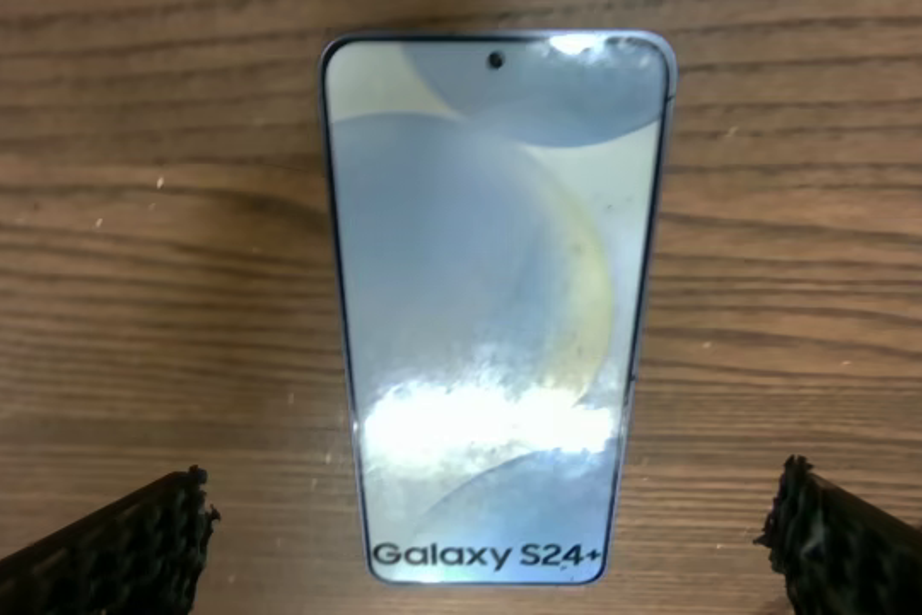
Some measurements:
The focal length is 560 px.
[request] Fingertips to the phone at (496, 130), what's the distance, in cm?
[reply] About 7.7 centimetres.
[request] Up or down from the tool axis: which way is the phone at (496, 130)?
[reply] Up.
